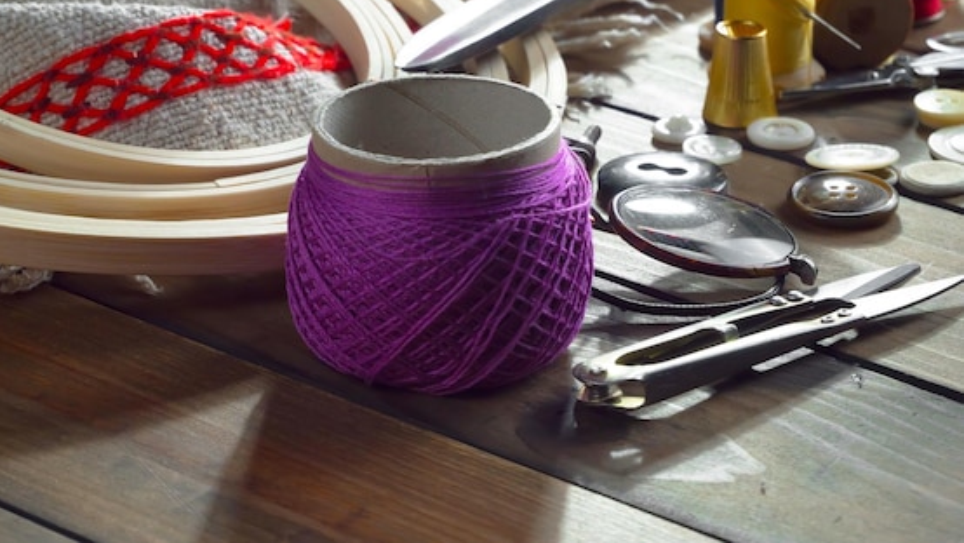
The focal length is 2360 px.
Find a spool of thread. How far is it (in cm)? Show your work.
Position in the image: (439, 235)
Endpoints: (428, 392), (449, 75)
Size in pixels = √((449 - 428)² + (392 - 75)²) = 318 px
Physical size ≈ 7.1 cm
Depth = focal length · physical size / size in pixels = 2360 · 7.1 / 318 = 52.7 cm
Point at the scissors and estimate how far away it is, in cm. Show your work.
Position in the image: (743, 336)
Endpoints: (580, 392), (963, 277)
Size in pixels = √((963 - 580)² + (392 - 277)²) = 400 px
Physical size ≈ 9.1 cm
Depth = focal length · physical size / size in pixels = 2360 · 9.1 / 400 = 53.7 cm
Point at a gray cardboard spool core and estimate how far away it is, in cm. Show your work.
Position in the image: (435, 127)
Endpoints: (314, 129), (559, 124)
Size in pixels = √((559 - 314)² + (129 - 124)²) = 245 px
Physical size ≈ 5.8 cm
Depth = focal length · physical size / size in pixels = 2360 · 5.8 / 245 = 55.9 cm
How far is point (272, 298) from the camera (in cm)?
58.1
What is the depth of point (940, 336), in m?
0.56
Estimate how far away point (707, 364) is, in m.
0.53
